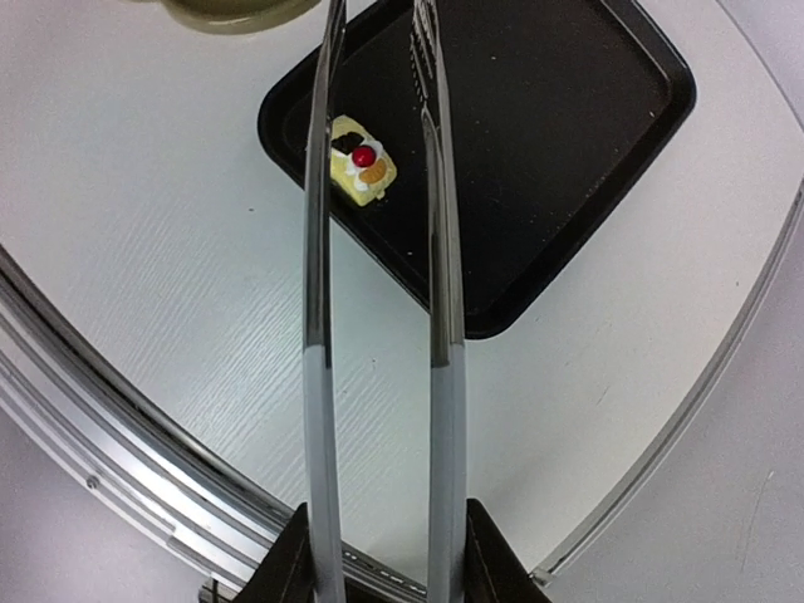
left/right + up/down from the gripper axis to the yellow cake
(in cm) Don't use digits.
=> two centimetres left / five centimetres up
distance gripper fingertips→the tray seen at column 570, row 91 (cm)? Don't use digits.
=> thirty-five centimetres
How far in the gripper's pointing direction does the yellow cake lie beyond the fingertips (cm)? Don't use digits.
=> twenty centimetres
